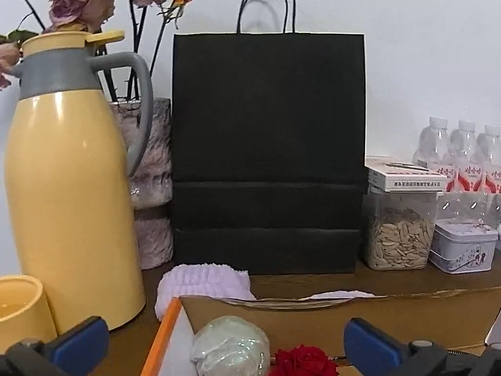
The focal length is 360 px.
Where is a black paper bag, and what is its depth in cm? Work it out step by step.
Pixel: (271, 179)
Endpoints: (173, 153), (364, 152)
Size in the image = sqrt((364 - 173)**2 + (153 - 152)**2) = 191 px
True size ~ 24.9 cm
Depth = focal length * true size / size in the image = 360 * 24.9 / 191 = 46.9 cm
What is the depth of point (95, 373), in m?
0.299
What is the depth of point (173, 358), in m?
0.246
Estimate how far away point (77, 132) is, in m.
0.308
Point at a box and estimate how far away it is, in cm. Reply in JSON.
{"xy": [463, 247], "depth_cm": 44.9}
